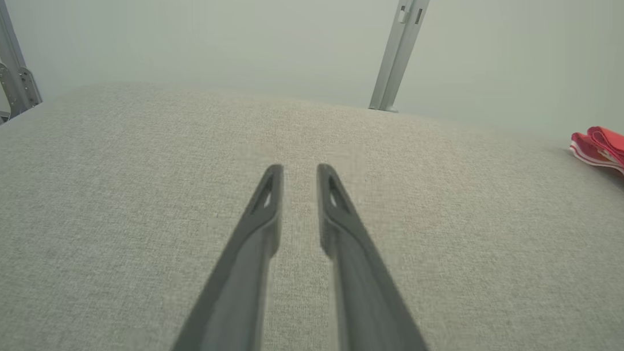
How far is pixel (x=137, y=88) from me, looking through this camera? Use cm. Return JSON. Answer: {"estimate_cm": 40.5}
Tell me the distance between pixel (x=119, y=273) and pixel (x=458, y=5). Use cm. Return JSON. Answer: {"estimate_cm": 83.2}
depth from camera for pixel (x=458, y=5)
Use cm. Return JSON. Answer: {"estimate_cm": 66.3}
